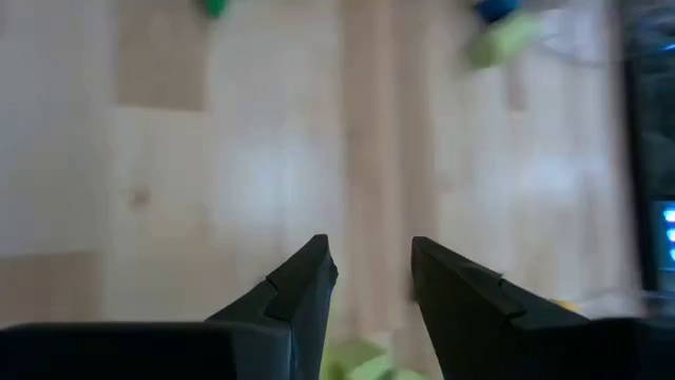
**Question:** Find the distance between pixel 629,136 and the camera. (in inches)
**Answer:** Around 16.7 in.

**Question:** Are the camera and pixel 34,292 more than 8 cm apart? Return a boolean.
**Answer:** True

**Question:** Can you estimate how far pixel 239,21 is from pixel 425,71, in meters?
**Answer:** Around 0.149 m.

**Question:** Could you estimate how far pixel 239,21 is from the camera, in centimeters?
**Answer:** Around 21.0 cm.

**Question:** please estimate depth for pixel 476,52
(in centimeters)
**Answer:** Around 29.4 cm.

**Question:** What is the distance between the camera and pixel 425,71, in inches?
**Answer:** Around 11.0 in.

